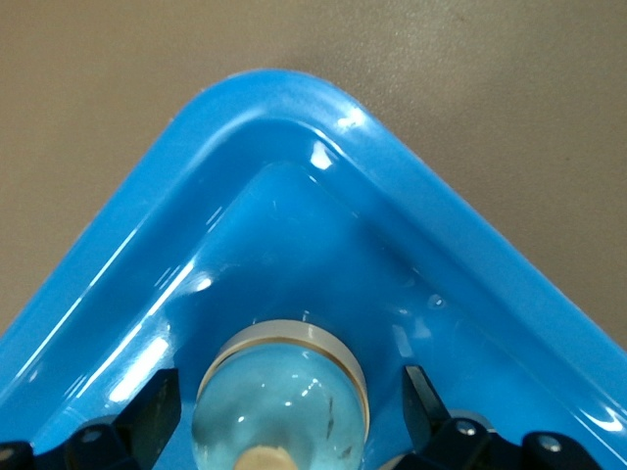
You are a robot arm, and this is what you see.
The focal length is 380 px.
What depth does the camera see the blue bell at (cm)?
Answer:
11.3cm.
